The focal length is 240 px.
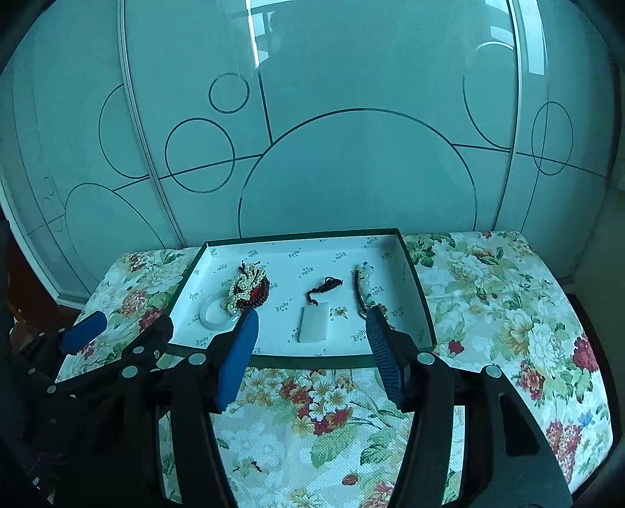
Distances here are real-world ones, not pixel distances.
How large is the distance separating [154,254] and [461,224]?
0.679 metres

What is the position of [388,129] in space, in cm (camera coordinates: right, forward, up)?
(12.3, 34.4, 20.0)

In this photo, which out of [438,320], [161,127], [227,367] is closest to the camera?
[227,367]

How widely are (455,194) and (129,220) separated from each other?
747mm

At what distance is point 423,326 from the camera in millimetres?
248

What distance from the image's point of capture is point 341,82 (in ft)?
0.988

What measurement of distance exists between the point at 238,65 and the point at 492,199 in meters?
0.545

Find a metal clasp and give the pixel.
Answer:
[363, 313]

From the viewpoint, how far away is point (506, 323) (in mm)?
237

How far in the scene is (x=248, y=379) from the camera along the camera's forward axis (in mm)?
239

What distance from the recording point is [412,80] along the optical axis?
11.24 inches

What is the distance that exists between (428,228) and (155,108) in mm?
588

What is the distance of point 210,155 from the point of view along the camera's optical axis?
0.383 m

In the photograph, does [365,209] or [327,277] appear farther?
[365,209]

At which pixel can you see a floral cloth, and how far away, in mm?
[508,305], 258 mm

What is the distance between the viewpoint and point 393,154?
0.370 meters

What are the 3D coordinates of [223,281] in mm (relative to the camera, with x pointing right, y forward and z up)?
(-145, 369, -48)

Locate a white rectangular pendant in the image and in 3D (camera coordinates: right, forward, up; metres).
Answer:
(315, 326), at (0.002, 0.283, -0.091)

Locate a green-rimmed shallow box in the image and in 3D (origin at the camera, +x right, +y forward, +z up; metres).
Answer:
[424, 313], at (0.128, 0.250, -0.070)

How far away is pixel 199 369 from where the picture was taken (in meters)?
0.071

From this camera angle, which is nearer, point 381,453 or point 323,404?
point 381,453

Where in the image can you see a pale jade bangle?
[209,315]
